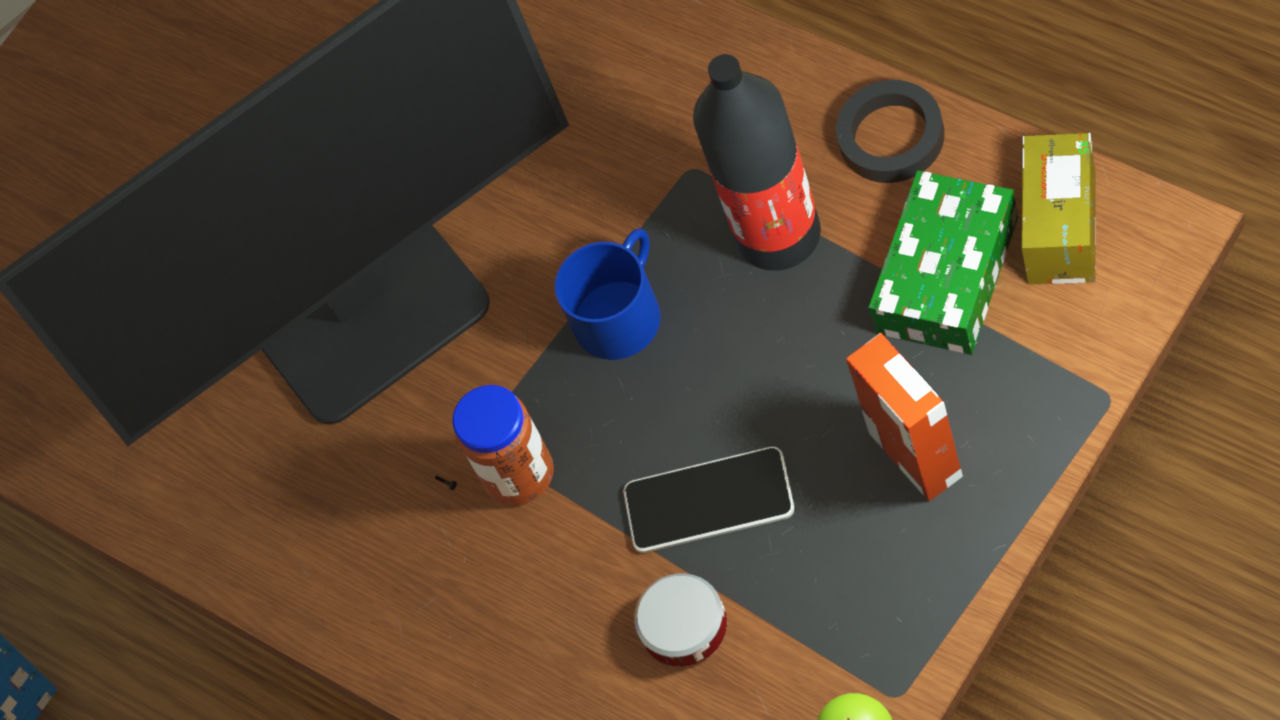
Q: How far away does the jar at (502,445) sit from the point where this was shot? (Unit: feet) Tell me briefly.
A: The depth is 9.3 ft.
Q: Which is the closer of the two, the box at (1058,208) or point (1178,698)? Tell me briefly.
A: The box at (1058,208) is nearer the lens.
Q: How far into the scene is the bottle at (756,167), counting from the camera? (Unit: feet) Tell me briefly.
A: It's about 9.3 ft away.
